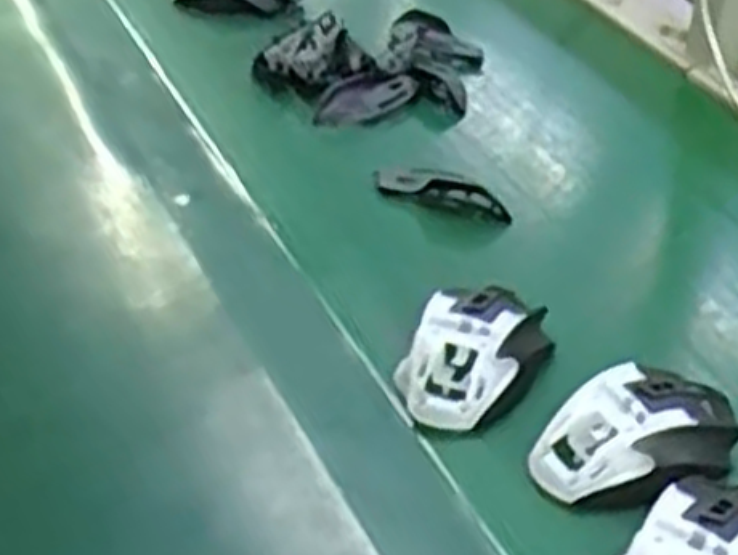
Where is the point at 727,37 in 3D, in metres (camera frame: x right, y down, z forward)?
(0.297, -0.199, 0.960)

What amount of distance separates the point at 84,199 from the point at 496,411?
0.33 meters

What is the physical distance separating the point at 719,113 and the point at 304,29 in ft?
1.14

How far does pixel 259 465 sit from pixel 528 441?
13.9cm

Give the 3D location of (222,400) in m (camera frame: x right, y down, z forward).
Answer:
(-0.077, 0.065, 0.624)

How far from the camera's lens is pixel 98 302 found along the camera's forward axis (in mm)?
717

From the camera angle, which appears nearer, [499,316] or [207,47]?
[499,316]

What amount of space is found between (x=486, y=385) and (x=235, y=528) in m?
0.16

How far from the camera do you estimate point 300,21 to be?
102.4cm

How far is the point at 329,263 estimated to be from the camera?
2.560 ft

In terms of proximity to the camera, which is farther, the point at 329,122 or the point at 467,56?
the point at 467,56

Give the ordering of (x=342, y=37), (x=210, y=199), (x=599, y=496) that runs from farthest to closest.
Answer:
1. (x=342, y=37)
2. (x=210, y=199)
3. (x=599, y=496)

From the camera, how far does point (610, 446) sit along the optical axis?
0.56 meters

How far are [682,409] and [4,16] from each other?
0.67 m

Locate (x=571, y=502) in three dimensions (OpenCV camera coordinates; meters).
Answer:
(0.099, 0.110, 0.559)

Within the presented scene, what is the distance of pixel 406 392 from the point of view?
0.62 metres

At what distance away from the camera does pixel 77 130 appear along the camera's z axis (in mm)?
859

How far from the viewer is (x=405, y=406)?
0.62m

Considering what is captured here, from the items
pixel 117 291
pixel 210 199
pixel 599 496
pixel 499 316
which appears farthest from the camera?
pixel 210 199

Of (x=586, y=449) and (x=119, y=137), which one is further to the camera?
(x=119, y=137)

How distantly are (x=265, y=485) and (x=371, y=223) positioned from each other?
27.1cm

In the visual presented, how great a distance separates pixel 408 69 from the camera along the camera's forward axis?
0.94 m

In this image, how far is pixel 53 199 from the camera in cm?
79.6
